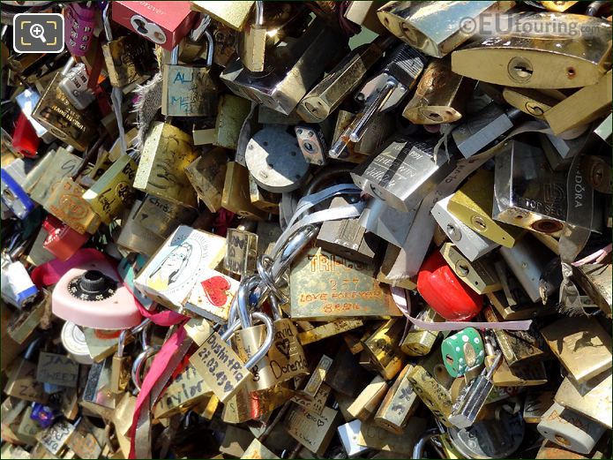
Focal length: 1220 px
Question: When you look at this picture and think about how far things are from the camera, which would you say is nearer, the small padlock at <382, 94> or the brass padlock at <167, 164>?
Answer: the small padlock

Question: point <208, 131> further than 40cm from cam
Answer: yep

Question: What's the distance between the padlock at <287, 69> and the pink ribbon at <153, 380> in cm?
Answer: 27cm

Question: Please tell me the depth of the engraved padlock at <189, 86> as seen from the camera. [cm]
Answer: 91cm

Question: How far away does the pink padlock at <94, 297> sit from the point where this was shot in cm?
Answer: 100cm

Question: Give the depth of the padlock at <287, 69> relative to the camera. [cm]
Answer: 85cm

Question: camera to the pink ribbon at <153, 380> distance pls
[cm]
Answer: 95cm

